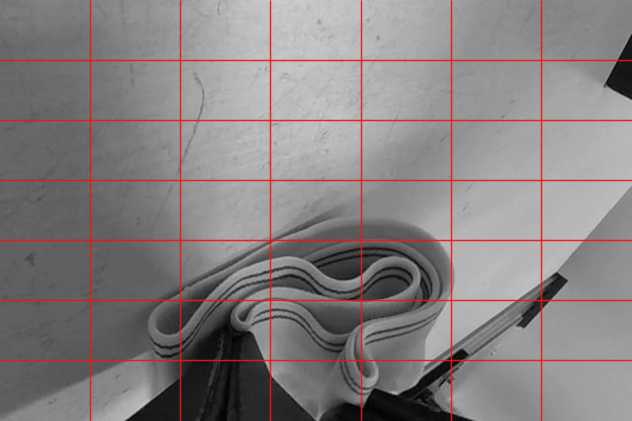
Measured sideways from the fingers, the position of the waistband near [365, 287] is 4 centimetres right.
